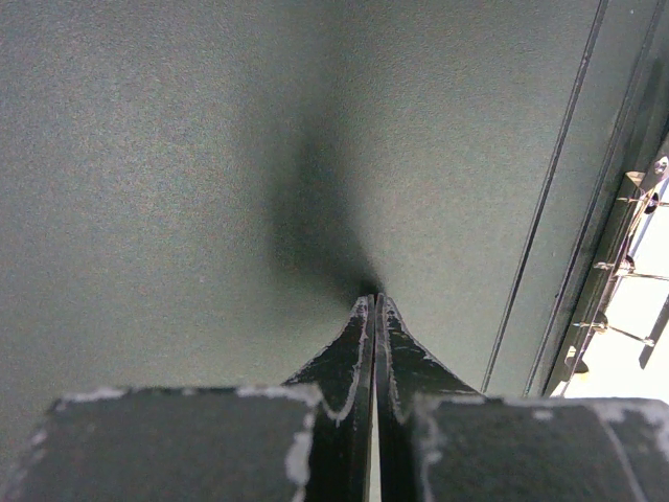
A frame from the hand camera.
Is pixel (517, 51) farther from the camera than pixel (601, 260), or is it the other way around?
Pixel (601, 260)
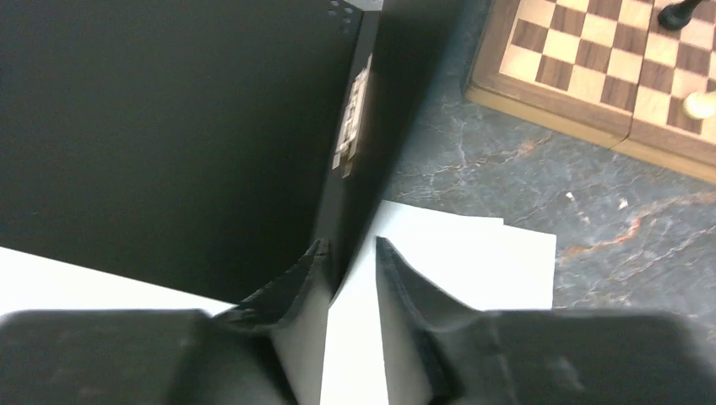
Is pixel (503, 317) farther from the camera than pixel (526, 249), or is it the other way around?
Pixel (526, 249)
